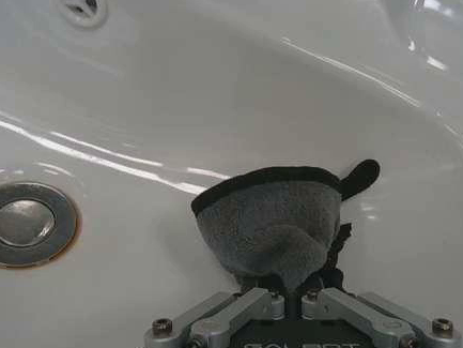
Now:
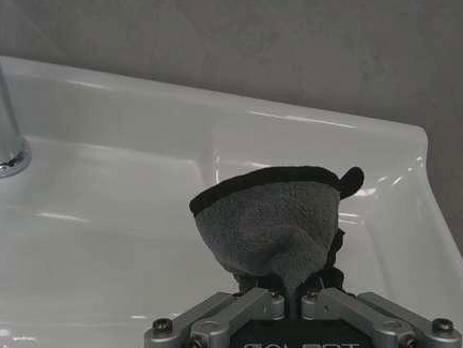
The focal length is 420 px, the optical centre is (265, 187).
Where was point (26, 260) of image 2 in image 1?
[141, 66]
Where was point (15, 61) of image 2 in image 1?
out of view
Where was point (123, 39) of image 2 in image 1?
out of view
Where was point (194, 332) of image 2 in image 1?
on the gripper
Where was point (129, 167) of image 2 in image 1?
out of view
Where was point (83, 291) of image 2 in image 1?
[205, 133]
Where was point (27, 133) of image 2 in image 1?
out of view
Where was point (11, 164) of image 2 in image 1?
out of view
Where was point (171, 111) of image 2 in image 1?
out of view
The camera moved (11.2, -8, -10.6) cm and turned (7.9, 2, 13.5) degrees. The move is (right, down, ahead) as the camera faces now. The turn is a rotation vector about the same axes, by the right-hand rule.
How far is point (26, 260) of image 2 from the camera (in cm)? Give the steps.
In image 1: (141, 66)
Lens distortion: small
Without the rotation = (141, 66) rotated by (-7.9, -2, -13.5) degrees = (110, 158)
Shift in y = 158 - 260 = -102 px
Pixels from centre = 158 - 187 = -29 px
Depth = (focal length * move down - pixels from centre * move ahead) / shift = (420 * (-8) - (-29) * (-10.6)) / (-102) = (-3360 - 307.4) / (-102) = -3667.4 / (-102) = 36.0 cm
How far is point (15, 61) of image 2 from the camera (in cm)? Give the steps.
In image 1: out of view, so can't triangulate
Depth by eye: about 36.8 cm
